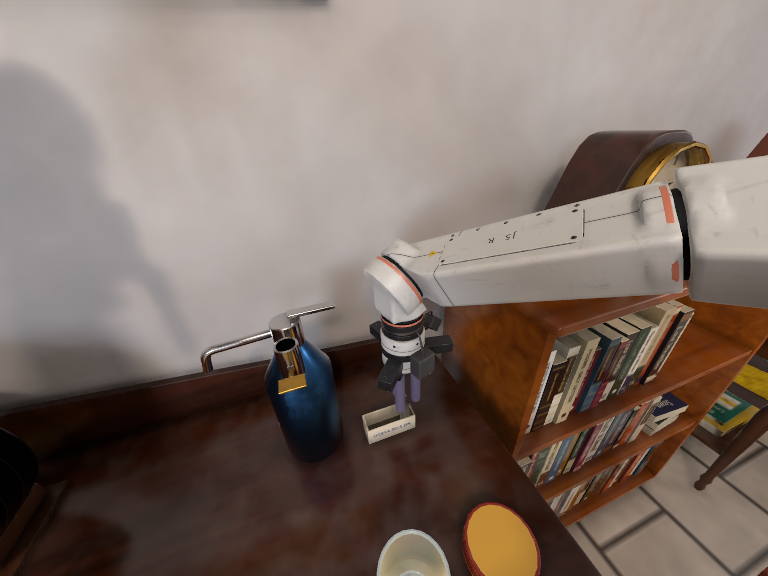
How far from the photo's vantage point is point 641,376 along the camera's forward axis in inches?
27.77

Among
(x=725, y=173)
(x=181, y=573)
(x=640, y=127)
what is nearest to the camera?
(x=725, y=173)

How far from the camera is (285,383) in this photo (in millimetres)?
312

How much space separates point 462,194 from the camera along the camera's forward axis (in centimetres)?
57.5

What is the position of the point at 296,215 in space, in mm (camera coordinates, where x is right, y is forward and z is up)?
(-151, 485, 125)

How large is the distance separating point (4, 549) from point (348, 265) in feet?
2.041

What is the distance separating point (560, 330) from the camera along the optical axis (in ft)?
1.231

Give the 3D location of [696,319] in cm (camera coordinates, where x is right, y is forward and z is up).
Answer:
(99.8, 90.0, -10.1)

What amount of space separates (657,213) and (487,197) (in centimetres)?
43.3

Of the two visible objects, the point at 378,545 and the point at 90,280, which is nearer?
the point at 378,545

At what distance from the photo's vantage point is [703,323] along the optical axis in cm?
88.6

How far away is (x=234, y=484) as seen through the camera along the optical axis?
0.454 metres

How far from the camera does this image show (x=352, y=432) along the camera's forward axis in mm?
521

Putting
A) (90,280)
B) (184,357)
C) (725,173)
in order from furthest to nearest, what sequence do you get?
(184,357)
(90,280)
(725,173)

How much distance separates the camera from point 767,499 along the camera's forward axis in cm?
110.4

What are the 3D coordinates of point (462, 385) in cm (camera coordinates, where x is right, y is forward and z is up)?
(19.3, 69.2, -23.9)

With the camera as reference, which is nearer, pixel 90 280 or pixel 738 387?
pixel 90 280

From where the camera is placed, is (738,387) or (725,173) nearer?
(725,173)

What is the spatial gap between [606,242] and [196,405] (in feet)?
2.306

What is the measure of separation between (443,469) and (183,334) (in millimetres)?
510

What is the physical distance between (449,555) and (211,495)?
36.4cm

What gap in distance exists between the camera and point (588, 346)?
0.523m

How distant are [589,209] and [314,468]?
0.521 m
